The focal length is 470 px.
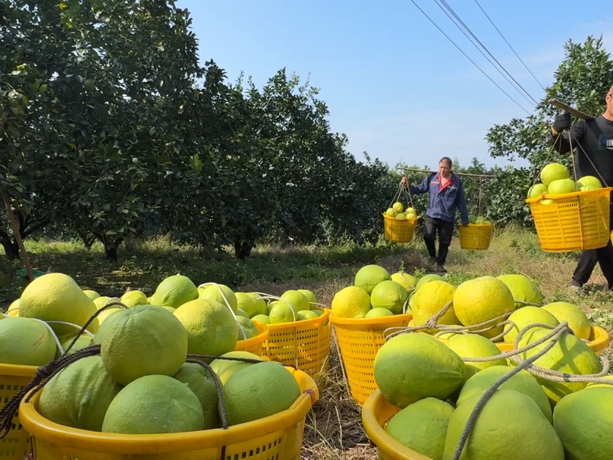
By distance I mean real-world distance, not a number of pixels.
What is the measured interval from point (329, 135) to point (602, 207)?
9149 mm

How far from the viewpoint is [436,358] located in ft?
4.19

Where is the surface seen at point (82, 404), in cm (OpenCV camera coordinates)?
(-56, 44, 119)

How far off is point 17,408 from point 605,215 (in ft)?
13.6

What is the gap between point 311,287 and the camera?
6.39m

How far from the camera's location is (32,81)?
5319 mm

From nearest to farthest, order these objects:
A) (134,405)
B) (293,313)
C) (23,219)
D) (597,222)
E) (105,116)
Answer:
(134,405) → (293,313) → (597,222) → (105,116) → (23,219)

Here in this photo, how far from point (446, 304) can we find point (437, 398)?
79cm

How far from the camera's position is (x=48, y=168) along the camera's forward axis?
566cm

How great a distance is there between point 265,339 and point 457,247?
11209mm

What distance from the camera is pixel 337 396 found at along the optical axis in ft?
9.35

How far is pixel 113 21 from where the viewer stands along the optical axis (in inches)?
261

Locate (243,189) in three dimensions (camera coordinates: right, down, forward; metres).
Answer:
(-1.02, -0.65, 7.59)

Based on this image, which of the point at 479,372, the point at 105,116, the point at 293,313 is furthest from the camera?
the point at 105,116

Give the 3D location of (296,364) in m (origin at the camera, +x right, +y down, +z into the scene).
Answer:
(-0.06, 0.78, 2.71)

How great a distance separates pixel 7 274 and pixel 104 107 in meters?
3.68

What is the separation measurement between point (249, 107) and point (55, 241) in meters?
21.4

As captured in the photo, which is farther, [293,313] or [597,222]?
[597,222]

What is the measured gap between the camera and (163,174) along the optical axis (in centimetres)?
623

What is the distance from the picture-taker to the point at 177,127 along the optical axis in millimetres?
7168

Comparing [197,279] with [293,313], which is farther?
[197,279]

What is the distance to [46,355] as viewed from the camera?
1.57 metres

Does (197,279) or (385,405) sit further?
(197,279)
